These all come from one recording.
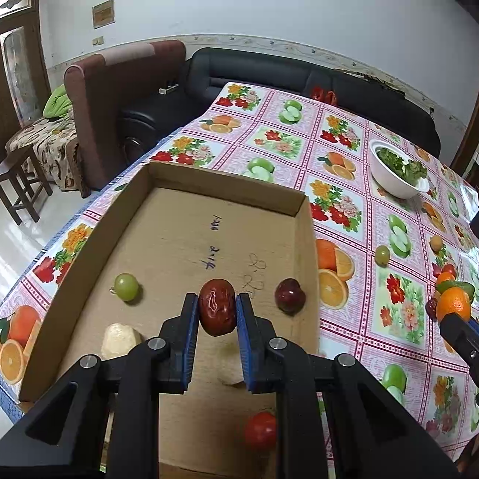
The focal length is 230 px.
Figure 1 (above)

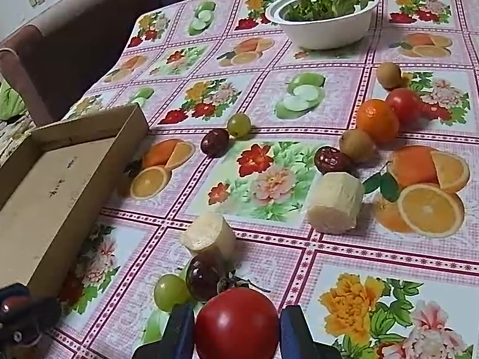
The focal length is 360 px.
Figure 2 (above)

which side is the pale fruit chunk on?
Right.
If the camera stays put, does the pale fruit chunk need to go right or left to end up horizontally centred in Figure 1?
Right.
